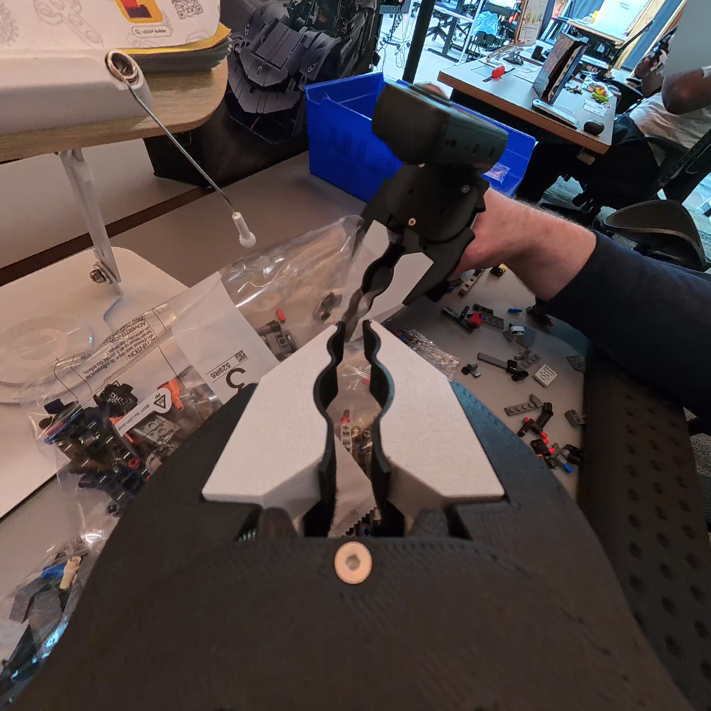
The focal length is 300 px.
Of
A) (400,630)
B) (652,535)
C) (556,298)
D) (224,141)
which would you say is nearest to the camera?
(400,630)

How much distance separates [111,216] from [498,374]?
17.74 inches

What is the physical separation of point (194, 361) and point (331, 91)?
1.483 feet

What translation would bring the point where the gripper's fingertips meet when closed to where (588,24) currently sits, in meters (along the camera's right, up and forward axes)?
(3.120, 4.426, 3.848)

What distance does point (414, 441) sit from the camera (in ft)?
0.246

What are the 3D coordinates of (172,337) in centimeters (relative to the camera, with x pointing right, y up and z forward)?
(-11.1, 1.1, 18.2)

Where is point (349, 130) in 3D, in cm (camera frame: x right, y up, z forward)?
(-0.7, 29.0, 38.5)

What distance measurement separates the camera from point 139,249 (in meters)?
0.308

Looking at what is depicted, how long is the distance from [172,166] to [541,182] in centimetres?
191.4

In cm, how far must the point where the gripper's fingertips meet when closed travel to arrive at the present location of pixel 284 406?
7.6

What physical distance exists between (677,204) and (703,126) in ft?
5.026

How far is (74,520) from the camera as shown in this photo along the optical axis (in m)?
0.175

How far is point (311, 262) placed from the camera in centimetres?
21.3

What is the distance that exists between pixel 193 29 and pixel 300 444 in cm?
20.6

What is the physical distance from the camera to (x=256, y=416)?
8.2cm

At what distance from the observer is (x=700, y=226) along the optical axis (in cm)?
271.8

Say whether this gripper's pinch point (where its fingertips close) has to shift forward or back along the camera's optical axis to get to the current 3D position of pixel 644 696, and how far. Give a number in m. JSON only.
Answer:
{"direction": "back", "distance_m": 0.112}

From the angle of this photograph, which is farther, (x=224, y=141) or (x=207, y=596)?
(x=224, y=141)

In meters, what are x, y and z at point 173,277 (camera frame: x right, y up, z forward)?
(-0.180, 0.077, 0.296)

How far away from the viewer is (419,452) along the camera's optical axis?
0.237 feet

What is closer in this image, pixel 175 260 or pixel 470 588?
pixel 470 588

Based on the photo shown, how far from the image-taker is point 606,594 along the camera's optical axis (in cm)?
4.9

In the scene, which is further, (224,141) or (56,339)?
(224,141)

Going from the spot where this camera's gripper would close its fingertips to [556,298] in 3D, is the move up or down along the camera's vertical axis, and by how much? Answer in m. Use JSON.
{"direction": "up", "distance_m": 0.043}

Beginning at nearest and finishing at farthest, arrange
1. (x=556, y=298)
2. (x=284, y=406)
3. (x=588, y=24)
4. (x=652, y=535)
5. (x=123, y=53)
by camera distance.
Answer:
(x=284, y=406) < (x=123, y=53) < (x=652, y=535) < (x=556, y=298) < (x=588, y=24)

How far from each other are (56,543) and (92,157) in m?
0.446

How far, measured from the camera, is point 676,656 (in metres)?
0.180
